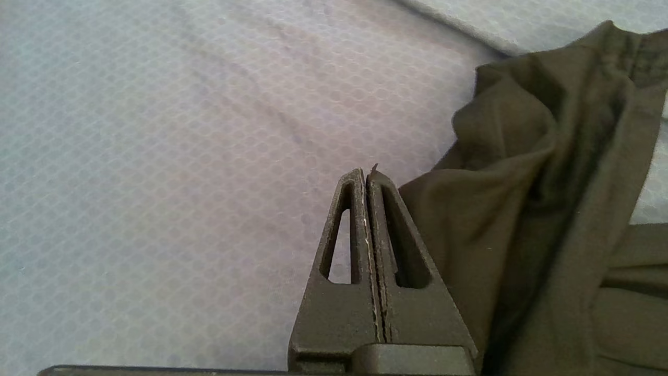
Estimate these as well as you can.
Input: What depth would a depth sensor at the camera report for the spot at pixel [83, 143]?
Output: Around 20.4 cm
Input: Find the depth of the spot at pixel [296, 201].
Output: Around 18.0 cm
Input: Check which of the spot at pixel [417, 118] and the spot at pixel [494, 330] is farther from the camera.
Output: The spot at pixel [417, 118]
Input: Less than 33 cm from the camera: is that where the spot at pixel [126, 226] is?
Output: Yes
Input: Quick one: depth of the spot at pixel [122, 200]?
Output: Around 19.0 cm
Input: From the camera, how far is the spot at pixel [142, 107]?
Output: Around 20.9 cm
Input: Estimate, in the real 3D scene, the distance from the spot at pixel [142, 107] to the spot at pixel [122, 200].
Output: Around 6.0 cm
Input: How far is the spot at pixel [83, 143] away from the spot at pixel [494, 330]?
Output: Around 24.5 cm
